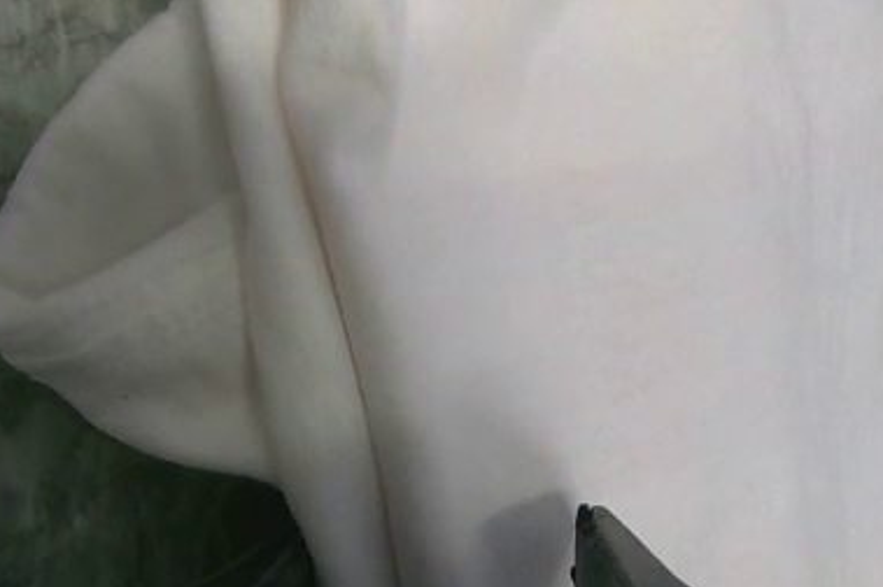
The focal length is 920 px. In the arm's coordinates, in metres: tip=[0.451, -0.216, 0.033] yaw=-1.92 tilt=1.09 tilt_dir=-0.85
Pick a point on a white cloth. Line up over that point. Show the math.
White cloth: pixel (530, 185)
Going straight down, the gripper lands at: (461, 521)
Error right in the picture ~ 0.005 m
Error up in the picture ~ 0.055 m
Picture right, in the arm's axes = (cos(yaw), sin(yaw)) = (cos(-1.92), sin(-1.92)) = (-0.342, -0.940)
Picture up, in the arm's axes = (-sin(yaw), cos(yaw)) = (0.940, -0.342)
Move = error right * picture right + error up * picture up = 0.005 * (-0.342, -0.940) + 0.055 * (0.940, -0.342) = (0.050, -0.024) m
New position = tip + move = (0.451, -0.216) + (0.050, -0.024) = (0.501, -0.240) m
Distance to move = sqrt(0.050**2 + (-0.024)**2) = 0.055 m
Already lined up (within 0.02 m)? 0.055 >= 0.02, so no
